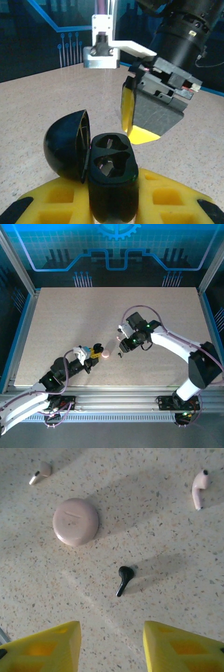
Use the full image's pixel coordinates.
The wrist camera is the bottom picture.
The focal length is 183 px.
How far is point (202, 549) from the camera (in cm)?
16.8
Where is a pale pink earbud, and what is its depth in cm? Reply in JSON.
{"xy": [199, 488], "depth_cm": 16.0}
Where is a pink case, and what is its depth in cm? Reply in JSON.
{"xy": [75, 521], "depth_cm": 18.2}
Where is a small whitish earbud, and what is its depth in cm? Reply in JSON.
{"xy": [40, 471], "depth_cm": 20.0}
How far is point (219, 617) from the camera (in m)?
0.167
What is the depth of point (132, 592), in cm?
18.9
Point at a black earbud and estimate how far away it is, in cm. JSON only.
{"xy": [123, 578], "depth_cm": 18.1}
